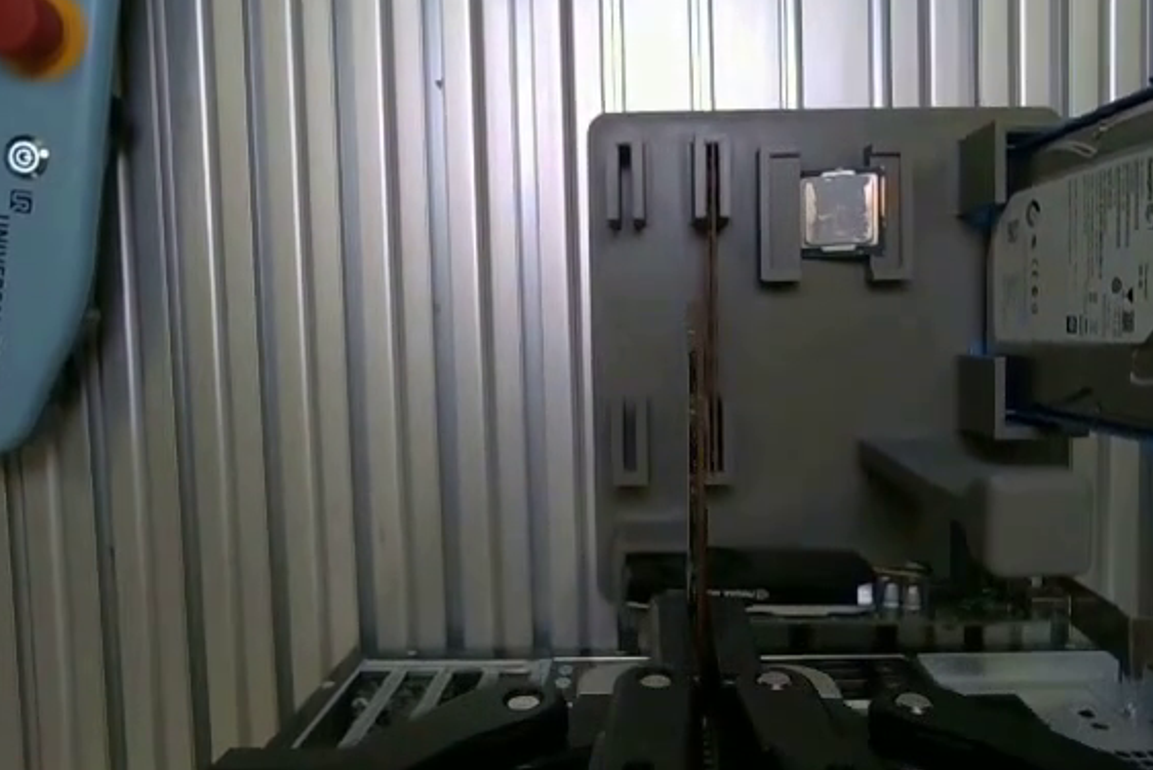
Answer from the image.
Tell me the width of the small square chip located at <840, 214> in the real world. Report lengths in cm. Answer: 3.4 cm
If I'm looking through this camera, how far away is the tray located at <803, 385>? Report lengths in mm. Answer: 353 mm
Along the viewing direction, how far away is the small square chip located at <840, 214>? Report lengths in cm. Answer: 34.1 cm
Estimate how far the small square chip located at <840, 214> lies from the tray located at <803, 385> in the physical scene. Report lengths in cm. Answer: 7.4 cm
